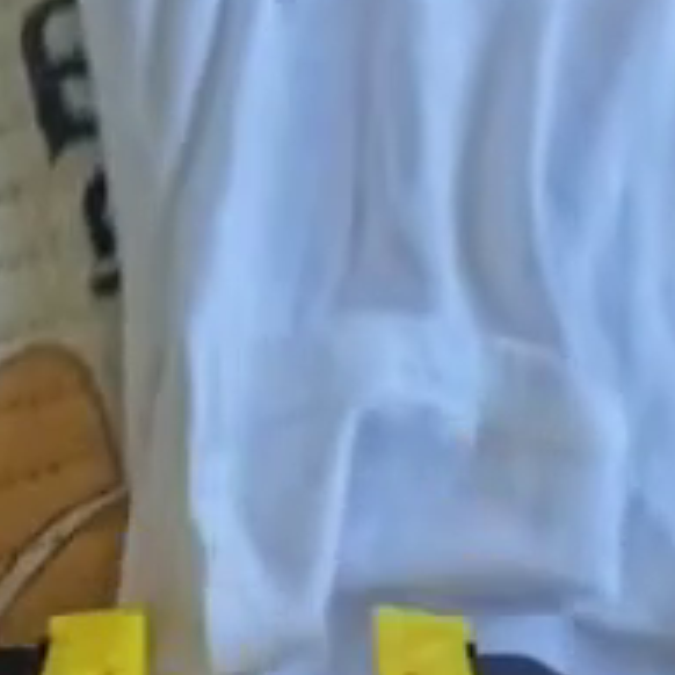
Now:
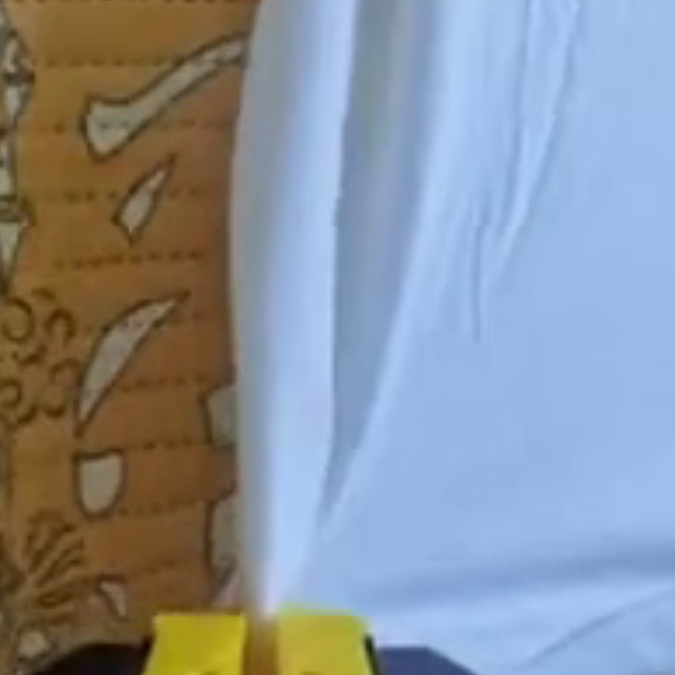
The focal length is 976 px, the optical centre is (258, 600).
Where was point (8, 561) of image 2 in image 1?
out of view
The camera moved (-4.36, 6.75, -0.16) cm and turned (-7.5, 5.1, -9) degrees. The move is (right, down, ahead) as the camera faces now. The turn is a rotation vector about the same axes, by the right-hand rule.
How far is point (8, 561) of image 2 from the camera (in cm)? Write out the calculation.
Same point in image 1: out of view, so can't triangulate
Depth by eye ≈ 19.1 cm
